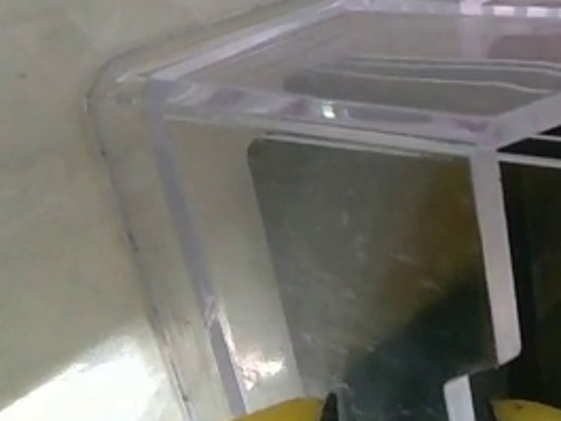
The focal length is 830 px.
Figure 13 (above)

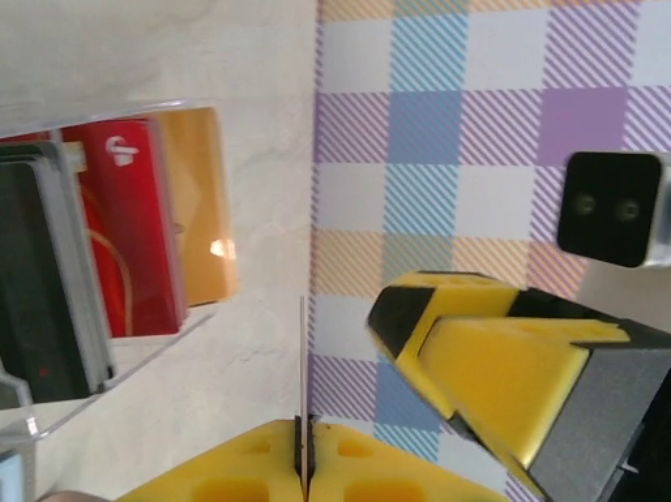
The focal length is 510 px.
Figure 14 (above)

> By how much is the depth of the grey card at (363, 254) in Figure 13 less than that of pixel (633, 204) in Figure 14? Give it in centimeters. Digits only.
11.0
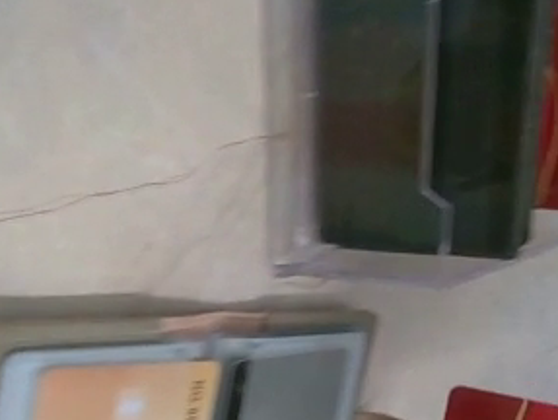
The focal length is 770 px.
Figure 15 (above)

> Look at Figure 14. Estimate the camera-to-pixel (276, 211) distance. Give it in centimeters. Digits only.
49.9
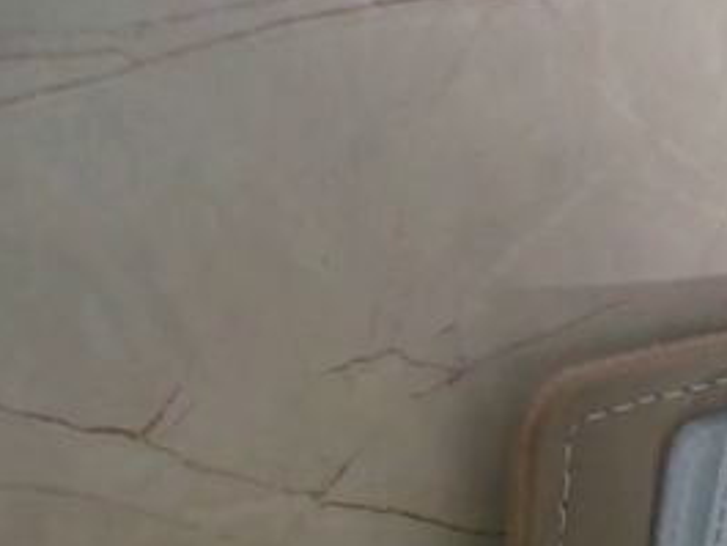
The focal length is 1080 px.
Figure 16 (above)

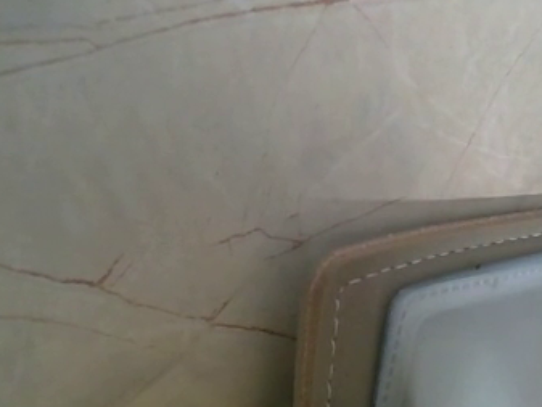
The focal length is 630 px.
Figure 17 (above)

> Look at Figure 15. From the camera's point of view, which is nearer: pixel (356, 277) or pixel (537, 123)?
pixel (537, 123)
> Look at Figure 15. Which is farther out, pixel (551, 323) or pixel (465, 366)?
pixel (551, 323)
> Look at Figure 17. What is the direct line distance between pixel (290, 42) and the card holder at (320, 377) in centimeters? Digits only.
4.1
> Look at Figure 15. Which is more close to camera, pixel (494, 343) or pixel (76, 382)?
pixel (76, 382)
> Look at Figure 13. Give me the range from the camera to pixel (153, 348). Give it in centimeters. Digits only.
11.1
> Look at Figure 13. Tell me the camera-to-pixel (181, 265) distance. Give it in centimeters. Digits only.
10.7
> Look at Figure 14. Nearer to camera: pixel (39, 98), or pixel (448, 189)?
pixel (39, 98)
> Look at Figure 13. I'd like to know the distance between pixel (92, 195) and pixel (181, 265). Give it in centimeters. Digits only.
1.5
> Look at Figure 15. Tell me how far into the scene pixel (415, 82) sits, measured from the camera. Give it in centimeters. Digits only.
19.7
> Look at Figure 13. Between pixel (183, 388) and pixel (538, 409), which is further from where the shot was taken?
pixel (183, 388)
